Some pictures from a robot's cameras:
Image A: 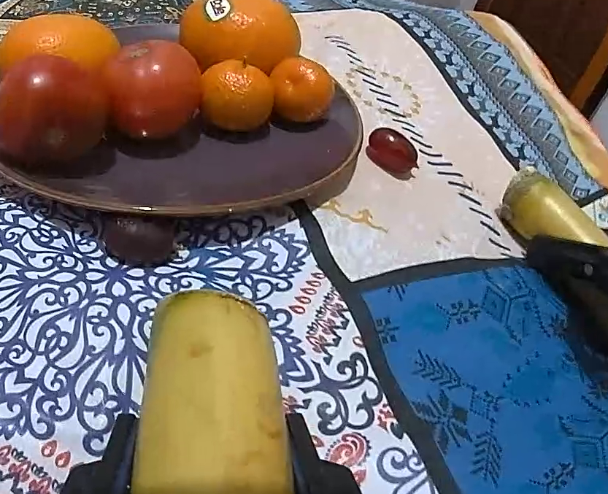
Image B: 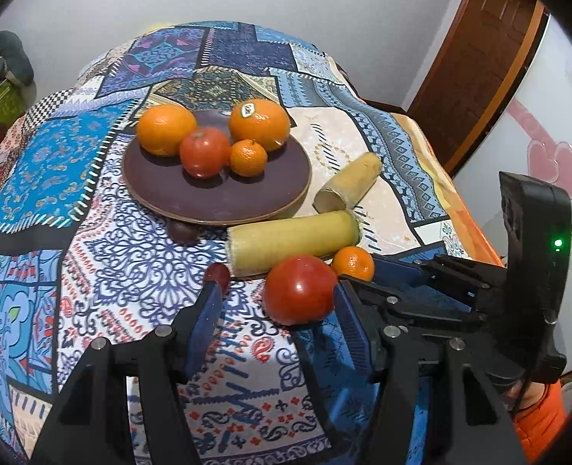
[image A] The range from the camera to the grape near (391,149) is 22.6 cm.
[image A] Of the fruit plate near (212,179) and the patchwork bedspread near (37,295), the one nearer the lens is the patchwork bedspread.
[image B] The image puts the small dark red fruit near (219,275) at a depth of 14.5 cm.
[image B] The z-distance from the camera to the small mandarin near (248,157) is 20.5 cm.
